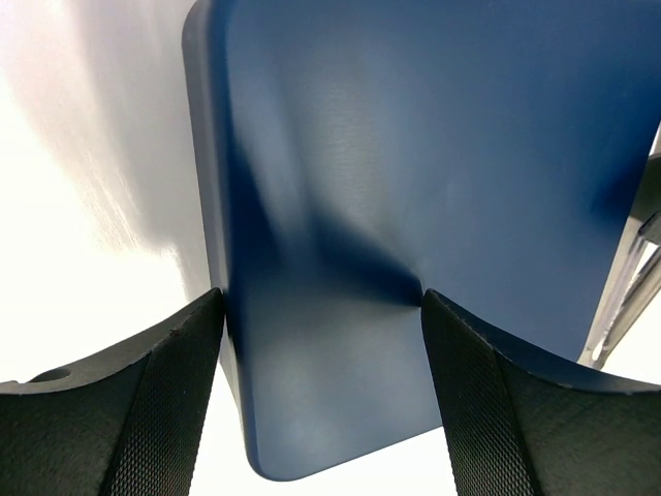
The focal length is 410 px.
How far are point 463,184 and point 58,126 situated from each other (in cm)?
14.0

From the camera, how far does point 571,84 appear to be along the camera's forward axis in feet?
0.45

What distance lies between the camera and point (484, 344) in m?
0.09

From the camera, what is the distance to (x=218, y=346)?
0.452 ft

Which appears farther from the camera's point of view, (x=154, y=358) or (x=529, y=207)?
(x=529, y=207)

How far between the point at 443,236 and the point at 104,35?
0.13 meters

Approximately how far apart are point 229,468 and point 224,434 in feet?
0.09

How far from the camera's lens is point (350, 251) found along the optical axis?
5.20 inches

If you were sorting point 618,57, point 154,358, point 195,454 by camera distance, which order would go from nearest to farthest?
point 154,358 < point 195,454 < point 618,57

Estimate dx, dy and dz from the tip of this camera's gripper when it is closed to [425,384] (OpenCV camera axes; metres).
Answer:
(0.043, 0.039, 0.024)

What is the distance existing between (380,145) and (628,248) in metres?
0.32

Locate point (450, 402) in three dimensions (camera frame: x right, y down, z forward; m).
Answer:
(0.034, 0.043, 0.114)

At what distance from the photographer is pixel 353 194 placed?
12.4 cm

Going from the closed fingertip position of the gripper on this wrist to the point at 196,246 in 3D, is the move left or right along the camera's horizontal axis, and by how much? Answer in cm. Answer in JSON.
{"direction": "left", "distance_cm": 5.5}

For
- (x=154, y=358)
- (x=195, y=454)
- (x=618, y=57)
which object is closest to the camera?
(x=154, y=358)

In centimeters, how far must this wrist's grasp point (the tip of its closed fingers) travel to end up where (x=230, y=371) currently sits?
4.8

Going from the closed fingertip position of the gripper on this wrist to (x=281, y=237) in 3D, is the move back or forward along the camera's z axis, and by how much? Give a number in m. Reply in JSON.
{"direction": "back", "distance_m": 0.028}

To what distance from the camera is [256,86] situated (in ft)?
0.33

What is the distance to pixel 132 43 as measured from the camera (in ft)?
0.45

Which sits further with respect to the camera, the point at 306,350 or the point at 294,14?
the point at 306,350

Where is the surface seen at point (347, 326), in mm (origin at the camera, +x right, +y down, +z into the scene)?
(6, 27, 145)

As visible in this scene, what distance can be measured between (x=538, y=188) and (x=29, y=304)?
200 mm

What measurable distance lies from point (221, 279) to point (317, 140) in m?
0.06

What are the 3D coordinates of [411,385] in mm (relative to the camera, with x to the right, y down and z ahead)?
(34, 57, 171)

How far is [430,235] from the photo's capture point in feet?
0.46

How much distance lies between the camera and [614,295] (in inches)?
13.87

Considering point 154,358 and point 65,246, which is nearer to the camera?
point 154,358
